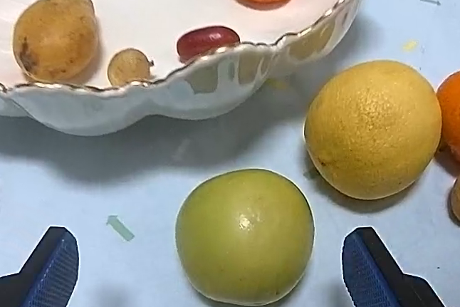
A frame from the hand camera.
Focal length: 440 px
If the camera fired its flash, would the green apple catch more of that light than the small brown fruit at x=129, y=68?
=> yes
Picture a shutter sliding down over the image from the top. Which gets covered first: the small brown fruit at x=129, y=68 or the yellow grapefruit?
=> the small brown fruit
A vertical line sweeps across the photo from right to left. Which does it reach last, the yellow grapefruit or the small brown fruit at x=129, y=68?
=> the small brown fruit
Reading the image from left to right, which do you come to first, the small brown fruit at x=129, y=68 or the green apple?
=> the small brown fruit
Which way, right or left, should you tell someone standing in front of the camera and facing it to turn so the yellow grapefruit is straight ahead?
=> left
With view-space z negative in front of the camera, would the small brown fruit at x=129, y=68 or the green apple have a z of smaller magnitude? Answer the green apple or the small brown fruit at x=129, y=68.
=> the green apple
